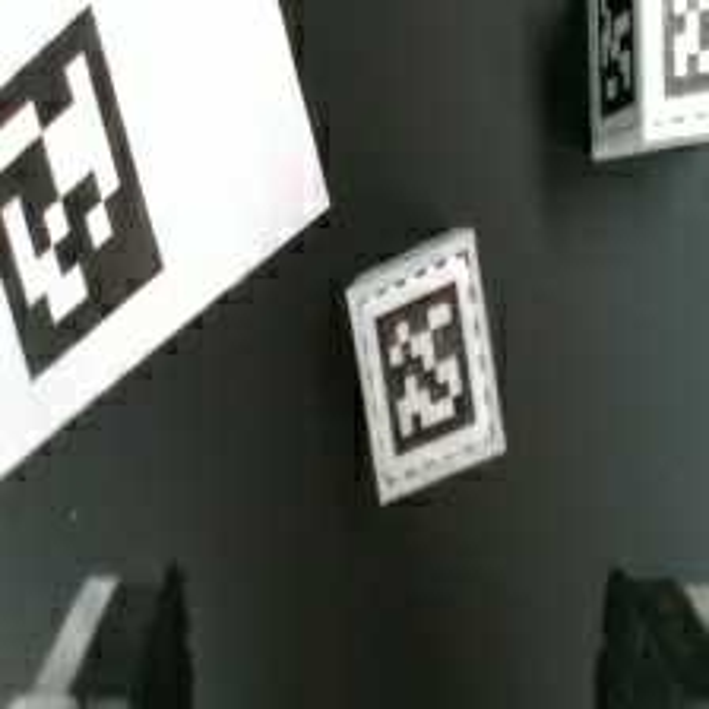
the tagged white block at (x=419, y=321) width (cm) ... 3
